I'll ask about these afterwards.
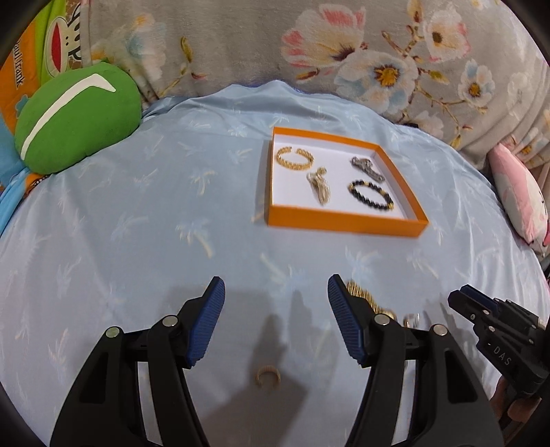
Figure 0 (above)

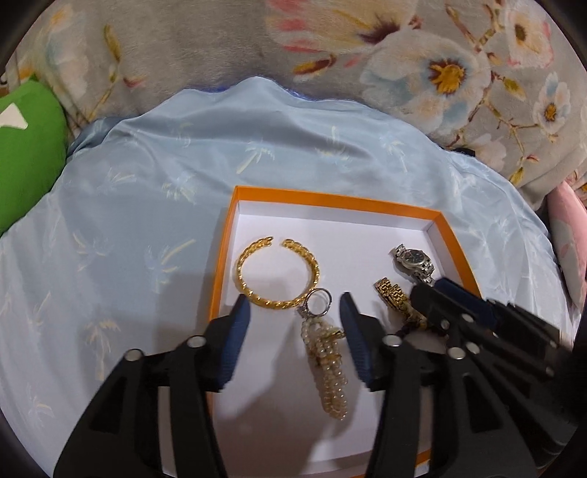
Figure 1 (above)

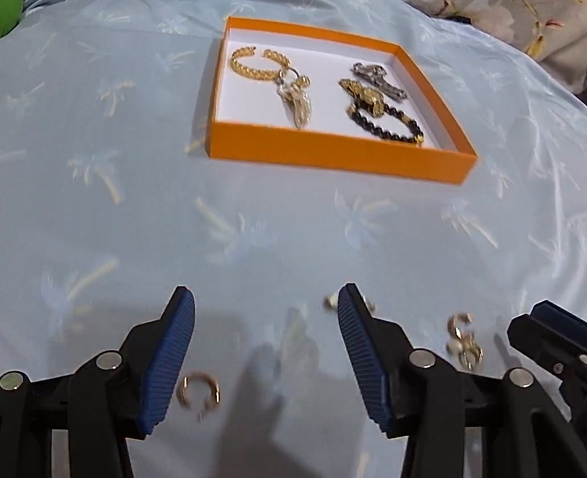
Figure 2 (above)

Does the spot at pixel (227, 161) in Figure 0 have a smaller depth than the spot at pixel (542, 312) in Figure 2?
no
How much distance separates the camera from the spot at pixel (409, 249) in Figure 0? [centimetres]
22.7
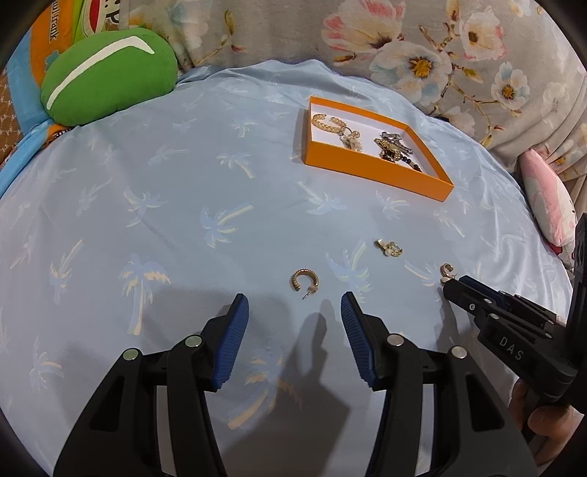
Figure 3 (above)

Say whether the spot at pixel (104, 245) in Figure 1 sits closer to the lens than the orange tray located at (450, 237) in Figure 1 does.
yes
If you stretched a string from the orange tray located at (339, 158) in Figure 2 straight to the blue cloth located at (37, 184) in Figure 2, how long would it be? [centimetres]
20.5
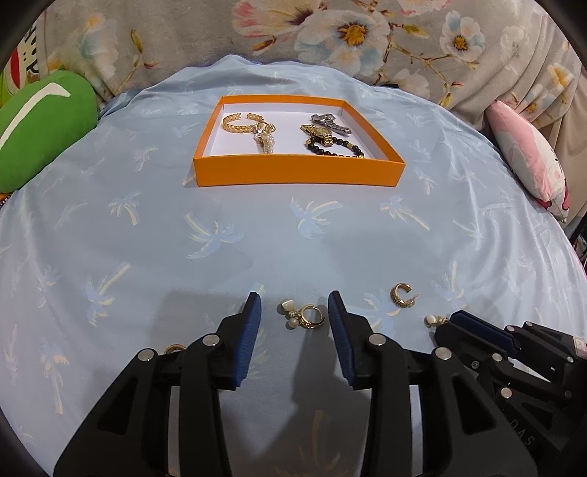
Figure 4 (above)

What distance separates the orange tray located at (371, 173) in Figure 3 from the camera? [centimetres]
24.9
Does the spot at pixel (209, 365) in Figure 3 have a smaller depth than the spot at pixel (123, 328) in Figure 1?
yes
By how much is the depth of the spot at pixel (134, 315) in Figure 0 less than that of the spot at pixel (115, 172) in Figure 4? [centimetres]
6.3
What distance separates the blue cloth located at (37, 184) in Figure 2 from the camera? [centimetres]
17.9
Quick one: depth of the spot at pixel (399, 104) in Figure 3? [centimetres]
41.9
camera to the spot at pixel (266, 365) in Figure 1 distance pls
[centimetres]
12.2
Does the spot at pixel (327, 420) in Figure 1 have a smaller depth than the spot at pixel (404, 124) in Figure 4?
yes
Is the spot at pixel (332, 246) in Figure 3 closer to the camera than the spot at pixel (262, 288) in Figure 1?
no
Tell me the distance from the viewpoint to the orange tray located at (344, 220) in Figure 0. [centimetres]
21.8
